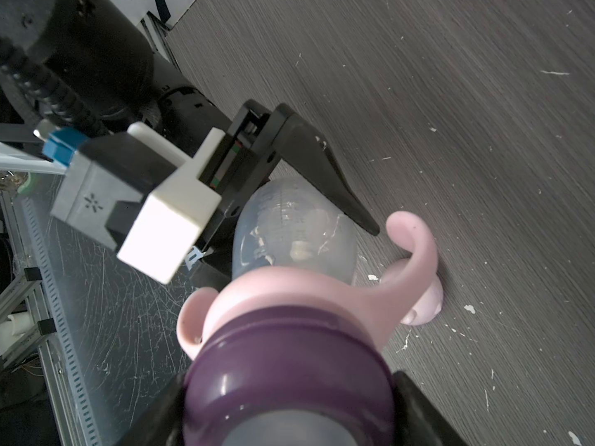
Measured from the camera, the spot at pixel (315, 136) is 151 millimeters away.
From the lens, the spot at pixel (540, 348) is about 282 millimeters away.
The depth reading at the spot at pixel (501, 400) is 291 millimeters.
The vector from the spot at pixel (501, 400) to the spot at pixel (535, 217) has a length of 181 millimeters.
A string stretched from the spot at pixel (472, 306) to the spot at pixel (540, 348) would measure 66 millimeters.
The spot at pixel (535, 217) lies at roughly 289 millimeters from the camera.
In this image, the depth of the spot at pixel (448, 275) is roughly 315 millimeters.
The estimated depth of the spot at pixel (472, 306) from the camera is 305 millimeters.
